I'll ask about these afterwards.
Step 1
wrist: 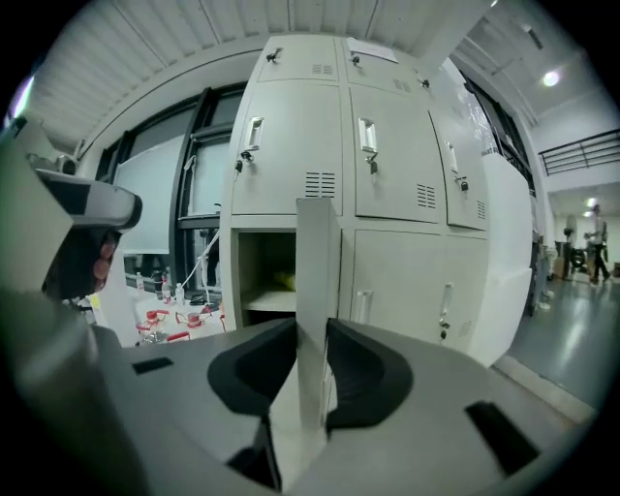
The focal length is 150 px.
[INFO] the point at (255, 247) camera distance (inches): 21
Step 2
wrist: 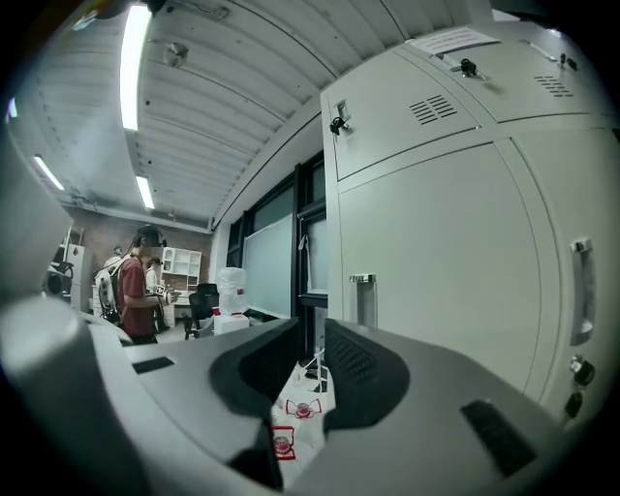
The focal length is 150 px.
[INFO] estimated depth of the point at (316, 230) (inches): 56
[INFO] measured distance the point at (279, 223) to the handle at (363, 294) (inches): 73
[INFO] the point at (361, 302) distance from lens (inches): 8
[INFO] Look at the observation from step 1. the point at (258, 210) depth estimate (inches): 12
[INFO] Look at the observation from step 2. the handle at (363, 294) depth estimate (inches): 8
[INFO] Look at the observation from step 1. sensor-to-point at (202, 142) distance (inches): 40
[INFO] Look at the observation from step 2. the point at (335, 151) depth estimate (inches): 11
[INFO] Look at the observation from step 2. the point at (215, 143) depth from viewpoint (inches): 59
